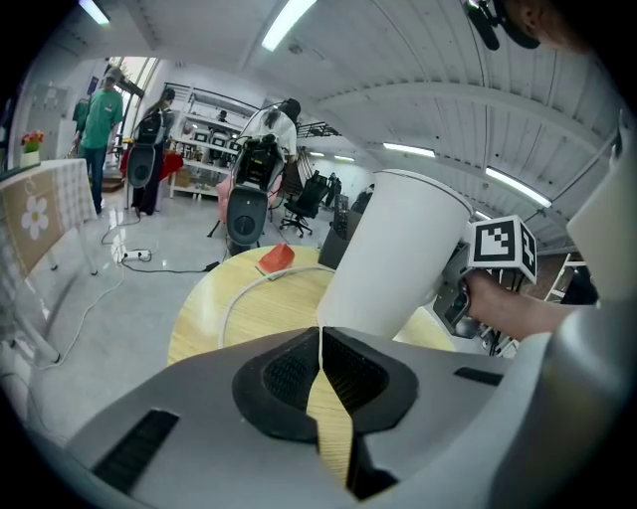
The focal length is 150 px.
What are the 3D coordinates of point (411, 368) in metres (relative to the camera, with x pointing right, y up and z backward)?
(0.042, -0.052, -0.052)

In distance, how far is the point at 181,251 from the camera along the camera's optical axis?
1.133 metres

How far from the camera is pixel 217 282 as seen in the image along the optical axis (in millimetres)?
218

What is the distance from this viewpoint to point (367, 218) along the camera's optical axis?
19.0 centimetres

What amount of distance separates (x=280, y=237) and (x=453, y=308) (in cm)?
219.6

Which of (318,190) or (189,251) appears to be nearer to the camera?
(189,251)

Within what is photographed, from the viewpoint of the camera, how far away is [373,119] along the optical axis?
2.525 m

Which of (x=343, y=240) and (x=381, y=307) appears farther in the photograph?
(x=343, y=240)

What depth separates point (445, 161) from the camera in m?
2.445

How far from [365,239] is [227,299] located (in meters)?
0.216

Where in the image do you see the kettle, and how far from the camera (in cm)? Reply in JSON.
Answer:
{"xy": [392, 254], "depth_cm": 16.6}

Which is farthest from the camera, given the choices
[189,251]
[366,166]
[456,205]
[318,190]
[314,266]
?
[366,166]

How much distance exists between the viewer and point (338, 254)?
1.351ft

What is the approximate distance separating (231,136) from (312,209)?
2.050 meters

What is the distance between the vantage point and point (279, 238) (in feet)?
7.087

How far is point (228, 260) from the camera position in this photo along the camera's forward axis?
0.275 metres

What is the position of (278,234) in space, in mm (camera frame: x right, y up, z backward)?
(-627, 313, -2256)

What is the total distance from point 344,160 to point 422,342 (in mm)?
5462
